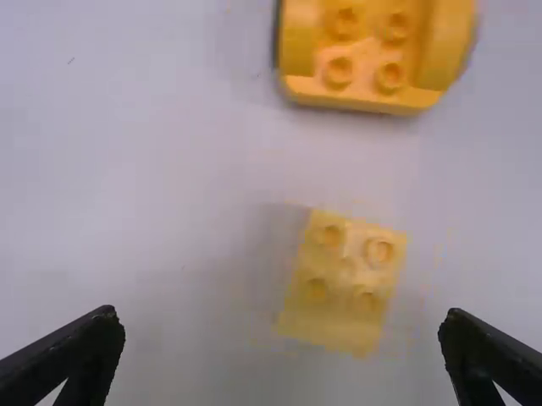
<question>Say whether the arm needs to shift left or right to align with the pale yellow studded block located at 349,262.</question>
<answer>right</answer>
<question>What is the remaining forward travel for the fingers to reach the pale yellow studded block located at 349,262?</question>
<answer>approximately 1.5 cm</answer>
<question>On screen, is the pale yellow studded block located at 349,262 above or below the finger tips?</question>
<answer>above</answer>
